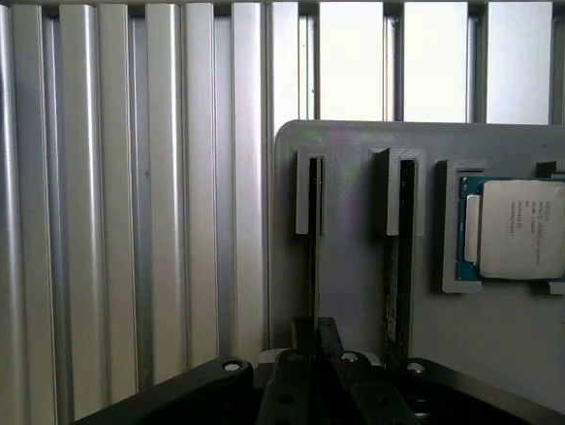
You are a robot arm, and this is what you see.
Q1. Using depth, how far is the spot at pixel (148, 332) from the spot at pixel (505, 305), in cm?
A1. My estimate is 17 cm.

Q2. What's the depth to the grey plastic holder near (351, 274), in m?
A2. I'd say 0.17 m.

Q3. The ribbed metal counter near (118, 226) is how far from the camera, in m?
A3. About 0.18 m from the camera.

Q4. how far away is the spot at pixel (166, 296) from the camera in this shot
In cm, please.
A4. About 18 cm from the camera.

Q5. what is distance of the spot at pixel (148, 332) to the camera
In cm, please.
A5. The camera is 18 cm from the spot at pixel (148, 332).

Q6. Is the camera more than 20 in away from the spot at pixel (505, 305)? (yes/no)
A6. No.

